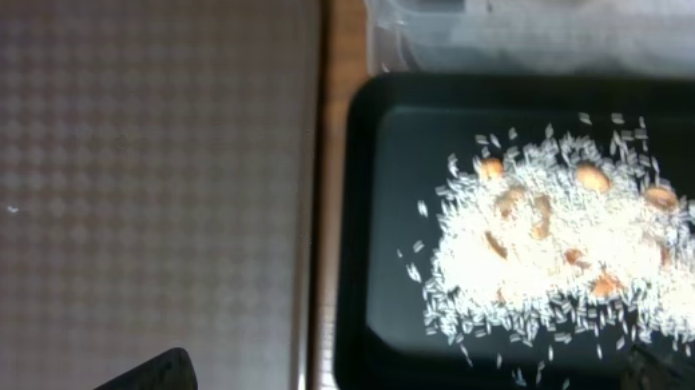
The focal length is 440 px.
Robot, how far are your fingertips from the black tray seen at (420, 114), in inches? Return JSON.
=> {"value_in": 7.9}
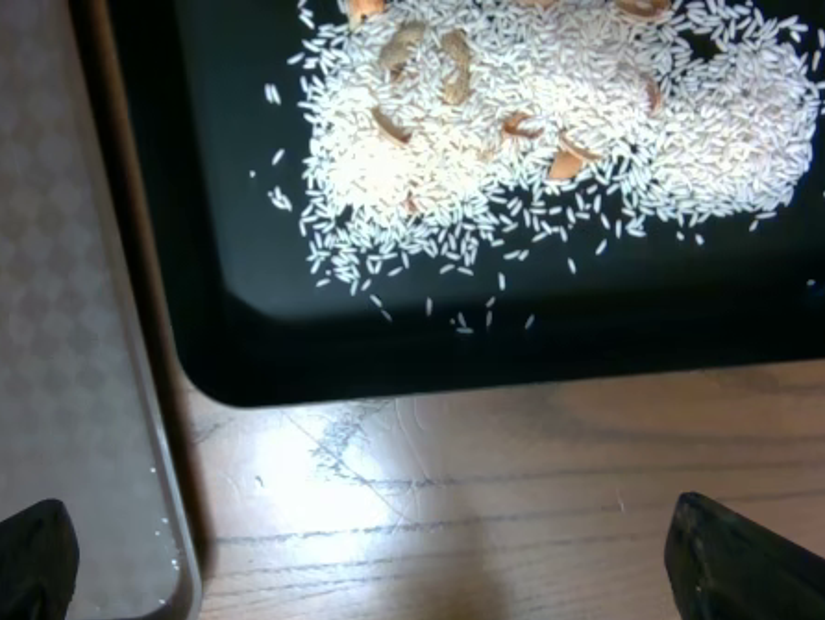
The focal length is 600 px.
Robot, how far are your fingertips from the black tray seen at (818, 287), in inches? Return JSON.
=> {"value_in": 9.5}
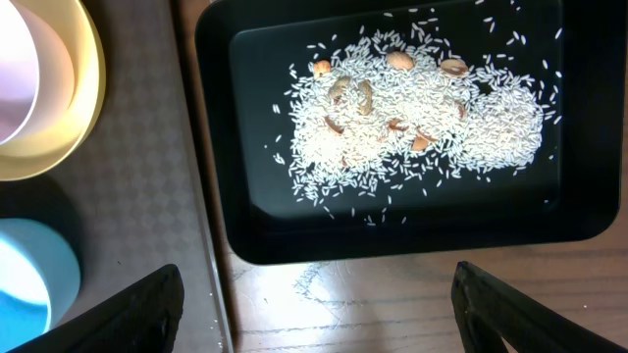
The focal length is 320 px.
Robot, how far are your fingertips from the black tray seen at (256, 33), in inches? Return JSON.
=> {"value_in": 8.3}
